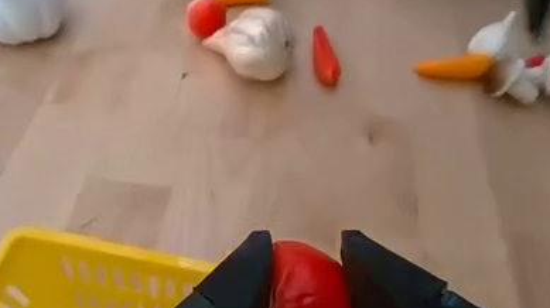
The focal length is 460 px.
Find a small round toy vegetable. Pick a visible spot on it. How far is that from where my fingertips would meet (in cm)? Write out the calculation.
Where the fingertips would meet: pixel (306, 261), depth ≈ 11.0 cm
Small round toy vegetable: pixel (205, 13), depth ≈ 32.4 cm
Forward = object depth − fingertip depth = 32.4 − 11.0 = 21.4 cm
Right of the fingertips ≈ -5.1 cm
Down from the fingertips ≈ -13.8 cm
Distance = √(forward² + right² + down²) = √(21.4² + (-5.1)² + (-13.8)²) = 26.0 cm
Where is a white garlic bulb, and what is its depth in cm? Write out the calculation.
Pixel: (255, 41)
Edge pixels: (235, 19), (278, 77)
Size in the image = √((278 − 235)² + (77 − 19)²) = 72 px
Real size ≈ 4.5 cm
Distance from the camera = focal length × real size / size in the image = 460 × 4.5 / 72 = 28.8 cm
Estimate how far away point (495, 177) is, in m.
0.28
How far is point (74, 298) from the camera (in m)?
0.19
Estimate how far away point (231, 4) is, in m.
0.36
